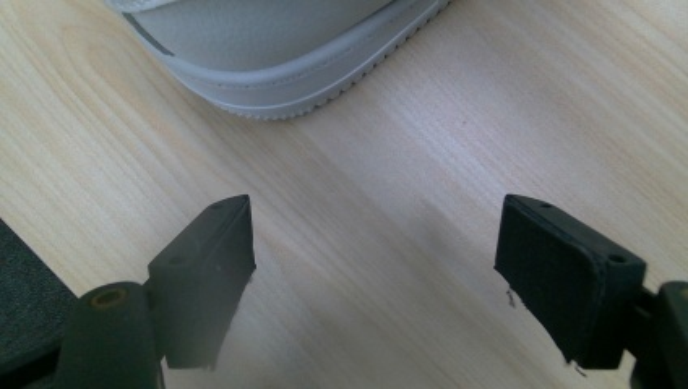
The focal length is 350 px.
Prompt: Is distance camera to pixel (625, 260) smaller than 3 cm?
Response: No.

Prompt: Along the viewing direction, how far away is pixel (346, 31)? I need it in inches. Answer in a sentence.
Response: The estimated depth of pixel (346, 31) from the camera is 3.7 in.

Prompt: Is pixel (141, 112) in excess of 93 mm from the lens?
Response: Yes.

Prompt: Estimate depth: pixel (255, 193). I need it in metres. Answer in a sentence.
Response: The distance between the lens and pixel (255, 193) is 0.136 m.

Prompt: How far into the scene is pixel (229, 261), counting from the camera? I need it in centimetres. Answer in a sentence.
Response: The range from the camera to pixel (229, 261) is 8.1 cm.

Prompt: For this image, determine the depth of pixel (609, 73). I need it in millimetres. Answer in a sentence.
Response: Pixel (609, 73) appears at a camera distance of 132 mm.

